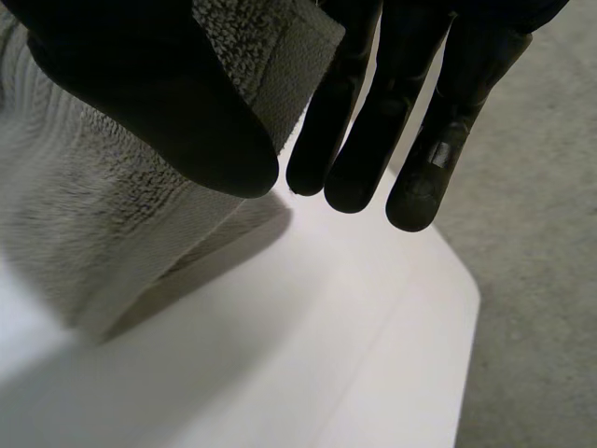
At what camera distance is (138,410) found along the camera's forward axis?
0.20 metres

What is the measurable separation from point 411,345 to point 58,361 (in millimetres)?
332

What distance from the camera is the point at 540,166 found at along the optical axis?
0.56 m

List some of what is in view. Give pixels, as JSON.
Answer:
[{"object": "towel", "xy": [92, 215]}]

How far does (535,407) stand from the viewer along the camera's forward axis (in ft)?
2.20

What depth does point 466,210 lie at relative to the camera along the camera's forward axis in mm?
634

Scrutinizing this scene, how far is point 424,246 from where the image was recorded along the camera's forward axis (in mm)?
578

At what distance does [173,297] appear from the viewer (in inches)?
9.55

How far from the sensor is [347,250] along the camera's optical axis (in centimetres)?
41.0

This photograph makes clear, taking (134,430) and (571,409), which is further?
(571,409)

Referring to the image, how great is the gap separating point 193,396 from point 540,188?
0.59m

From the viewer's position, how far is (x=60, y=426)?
174mm

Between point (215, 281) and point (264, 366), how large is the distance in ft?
0.23

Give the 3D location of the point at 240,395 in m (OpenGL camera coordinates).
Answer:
(-0.036, -0.114, -0.238)

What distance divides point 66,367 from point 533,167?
2.093ft

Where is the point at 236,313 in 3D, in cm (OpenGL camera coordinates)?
(-4.3, -6.7, -26.9)

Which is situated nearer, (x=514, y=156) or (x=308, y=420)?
(x=308, y=420)

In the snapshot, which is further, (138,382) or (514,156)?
(514,156)
